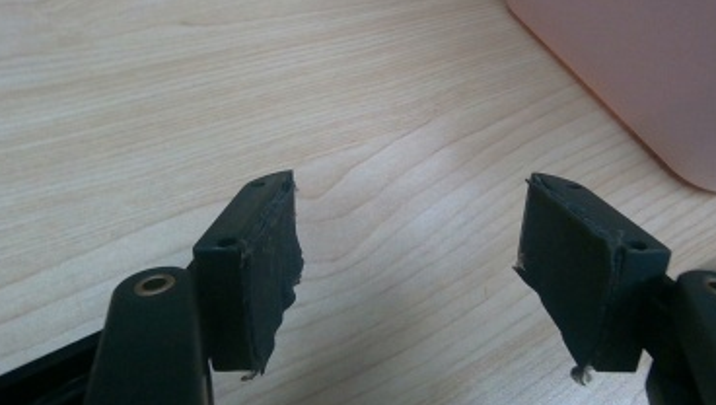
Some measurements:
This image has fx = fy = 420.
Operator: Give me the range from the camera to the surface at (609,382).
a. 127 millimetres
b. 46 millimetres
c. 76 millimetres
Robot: a. 127 millimetres
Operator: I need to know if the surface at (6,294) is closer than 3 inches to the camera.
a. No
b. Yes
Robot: a. No
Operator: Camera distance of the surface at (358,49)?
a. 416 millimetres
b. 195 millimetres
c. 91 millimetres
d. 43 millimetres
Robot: b. 195 millimetres
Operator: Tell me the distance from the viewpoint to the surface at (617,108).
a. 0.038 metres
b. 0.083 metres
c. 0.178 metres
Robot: c. 0.178 metres
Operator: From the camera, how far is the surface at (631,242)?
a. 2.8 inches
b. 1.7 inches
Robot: a. 2.8 inches
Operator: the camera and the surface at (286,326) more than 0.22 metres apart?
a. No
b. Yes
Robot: a. No
